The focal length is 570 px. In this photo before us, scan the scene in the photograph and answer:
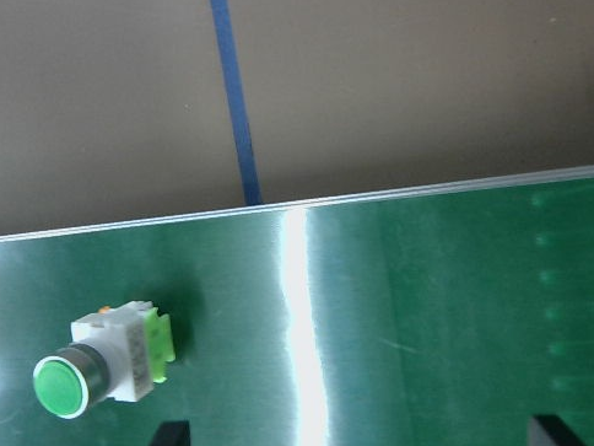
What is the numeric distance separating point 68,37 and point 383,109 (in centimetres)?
20.4

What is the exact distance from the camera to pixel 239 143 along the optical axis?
33.0 centimetres

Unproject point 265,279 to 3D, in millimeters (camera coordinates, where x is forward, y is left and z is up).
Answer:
(264, 14, -26)

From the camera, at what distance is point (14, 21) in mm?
368

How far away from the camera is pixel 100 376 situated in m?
0.252

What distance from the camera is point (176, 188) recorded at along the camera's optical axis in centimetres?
35.0

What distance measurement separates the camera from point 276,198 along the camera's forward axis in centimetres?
32.8

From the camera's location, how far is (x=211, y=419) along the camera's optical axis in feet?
0.940

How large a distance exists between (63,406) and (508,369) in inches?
7.54

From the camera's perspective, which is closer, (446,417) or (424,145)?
(446,417)

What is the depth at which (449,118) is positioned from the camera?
286 millimetres

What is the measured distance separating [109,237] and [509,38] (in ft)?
0.724

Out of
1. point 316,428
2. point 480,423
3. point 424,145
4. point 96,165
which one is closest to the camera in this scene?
point 480,423

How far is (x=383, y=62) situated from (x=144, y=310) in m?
0.174

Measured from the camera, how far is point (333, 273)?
251 mm

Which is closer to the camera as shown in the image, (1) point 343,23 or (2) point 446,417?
(2) point 446,417

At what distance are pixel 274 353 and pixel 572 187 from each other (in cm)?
14.8

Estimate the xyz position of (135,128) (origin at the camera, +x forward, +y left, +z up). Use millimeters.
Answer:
(353, 99, 58)

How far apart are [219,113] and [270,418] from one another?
171 millimetres

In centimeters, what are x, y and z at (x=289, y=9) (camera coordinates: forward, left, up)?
(30.5, 0.4, 11.5)

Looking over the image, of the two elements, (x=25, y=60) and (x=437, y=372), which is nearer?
(x=437, y=372)

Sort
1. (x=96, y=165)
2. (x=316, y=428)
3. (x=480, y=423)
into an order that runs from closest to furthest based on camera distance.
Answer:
(x=480, y=423) < (x=316, y=428) < (x=96, y=165)

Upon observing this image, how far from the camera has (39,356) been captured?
1.053 ft
